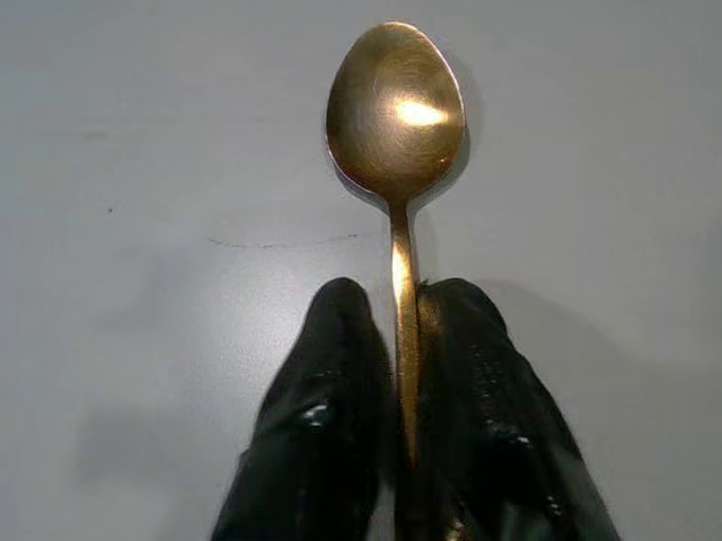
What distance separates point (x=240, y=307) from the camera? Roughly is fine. 11 centimetres
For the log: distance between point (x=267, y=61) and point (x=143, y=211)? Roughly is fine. 5 centimetres
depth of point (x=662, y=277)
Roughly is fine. 10 centimetres
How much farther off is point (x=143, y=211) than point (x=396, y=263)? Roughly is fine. 2 centimetres
